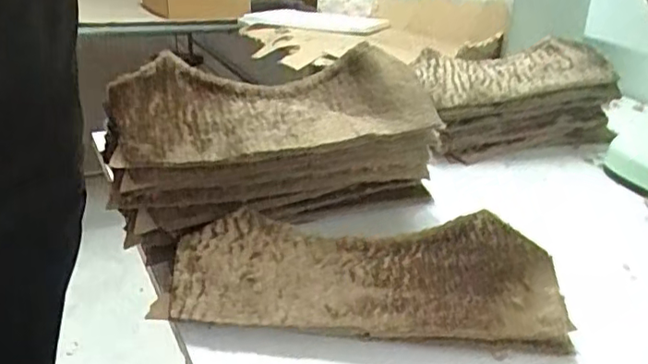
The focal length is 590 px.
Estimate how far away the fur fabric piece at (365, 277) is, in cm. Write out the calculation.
Edge pixels: (173, 266), (557, 280)
Physical span: about 34.9 cm
Span in pixels = sqrt((557 - 173)^2 + (280 - 266)^2) = 384 px
Depth = focal length * physical span / span in pixels = 590 * 34.9 / 384 = 53.6 cm
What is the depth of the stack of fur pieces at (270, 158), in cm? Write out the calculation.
Edge pixels: (107, 201), (440, 117)
Physical span: about 37.5 cm
Span in pixels = sqrt((440 - 107)^2 + (201 - 117)^2) = 343 px
Depth = focal length * physical span / span in pixels = 590 * 37.5 / 343 = 64.5 cm
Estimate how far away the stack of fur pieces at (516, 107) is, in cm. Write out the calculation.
Edge pixels: (434, 105), (617, 76)
Physical span: about 29.7 cm
Span in pixels = sqrt((617 - 434)^2 + (105 - 76)^2) = 185 px
Depth = focal length * physical span / span in pixels = 590 * 29.7 / 185 = 94.7 cm
